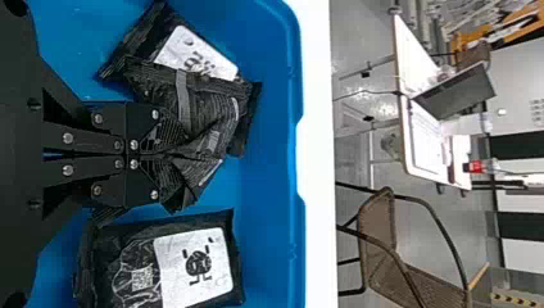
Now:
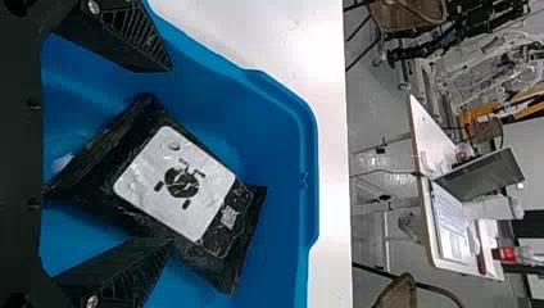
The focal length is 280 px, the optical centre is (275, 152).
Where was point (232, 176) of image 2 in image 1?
[234, 68]
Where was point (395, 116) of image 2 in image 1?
[384, 43]
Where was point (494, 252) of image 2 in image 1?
[465, 165]
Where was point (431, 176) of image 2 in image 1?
[411, 95]
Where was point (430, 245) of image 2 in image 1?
[405, 155]
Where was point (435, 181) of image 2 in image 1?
[414, 99]
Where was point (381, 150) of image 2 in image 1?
[366, 74]
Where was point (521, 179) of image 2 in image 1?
[493, 95]
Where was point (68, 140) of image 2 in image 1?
[105, 38]
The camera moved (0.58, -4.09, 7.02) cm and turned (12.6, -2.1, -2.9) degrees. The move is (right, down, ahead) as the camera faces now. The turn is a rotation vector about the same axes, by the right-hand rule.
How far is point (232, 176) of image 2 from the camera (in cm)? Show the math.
Same point in image 1: (234, 68)
Lens distortion: small
With the camera's turn undone = (234, 68) rotated by (-12.6, 2.1, 2.9) degrees = (248, 131)
Disparity in y = 131 − 176 = -45 px
Pixels from centre = 131 − 152 = -21 px
Depth = (focal length × move down − pixels from centre × move ahead) / disparity = (280 × (-4.09) − (-21) × 7.02) / (-45) = (-1145.2 − (-147.42)) / (-45) = -997.78 / (-45) = 22.2 cm
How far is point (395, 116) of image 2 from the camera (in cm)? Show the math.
Same point in image 1: (384, 43)
Lens distortion: small
With the camera's turn undone = (384, 43) rotated by (-12.6, 2.1, 2.9) degrees = (393, 114)
Disparity in x = 393 − 395 = -2 px, too small to triangulate
Estimated depth ≈ 294.0 cm
